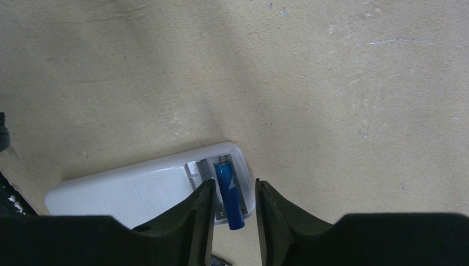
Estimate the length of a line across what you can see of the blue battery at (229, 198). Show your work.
Physical span ≈ 4.7 cm
Edges: (220, 156), (237, 229)
Span in the image = √((237 - 220)² + (229 - 156)²) = 75 px
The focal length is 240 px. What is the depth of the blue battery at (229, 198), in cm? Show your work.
Distance = focal length × physical span / span in the image = 240 × 4.7 / 75 = 15.0 cm
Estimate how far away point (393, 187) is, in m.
0.17
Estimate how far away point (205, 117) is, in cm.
15.2
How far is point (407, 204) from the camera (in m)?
0.17
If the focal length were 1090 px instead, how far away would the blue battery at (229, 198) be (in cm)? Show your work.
Distance = focal length × physical span / span in the image = 1090 × 4.7 / 75 = 68.3 cm
